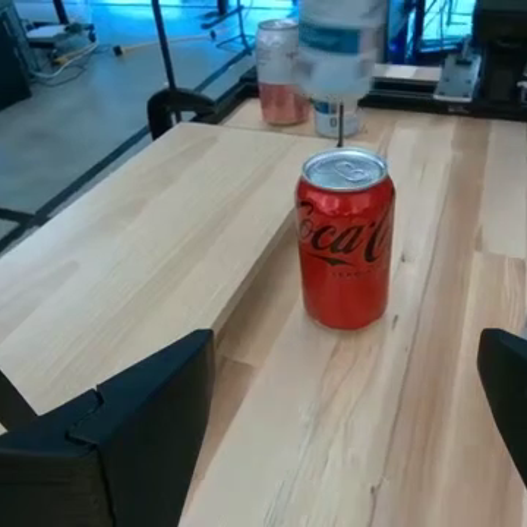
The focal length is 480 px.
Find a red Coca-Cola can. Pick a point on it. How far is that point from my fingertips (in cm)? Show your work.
Where the fingertips would meet: at (346, 351), depth ≈ 11.0 cm
Red Coca-Cola can: at (346, 239), depth ≈ 30.6 cm
Ahead = object depth - fingertip depth = 30.6 - 11.0 = 19.6 cm
Right of the fingertips ≈ 1.8 cm
Down from the fingertips ≈ -3.8 cm
Straight-line distance = √(ahead² + right² + down²) = √(19.6² + 1.8² + (-3.8)²) = 20.0 cm
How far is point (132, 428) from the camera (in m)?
0.066
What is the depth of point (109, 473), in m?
0.061
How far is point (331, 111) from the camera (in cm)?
60.3
